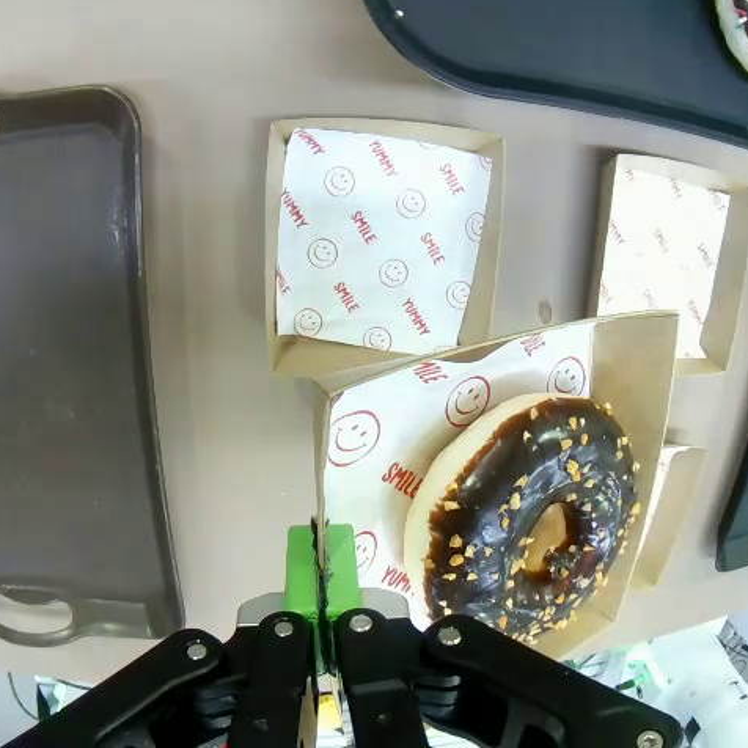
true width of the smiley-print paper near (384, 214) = 4.9in
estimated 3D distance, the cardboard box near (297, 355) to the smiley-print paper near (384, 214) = 4.0in
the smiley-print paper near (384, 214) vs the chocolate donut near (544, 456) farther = the smiley-print paper
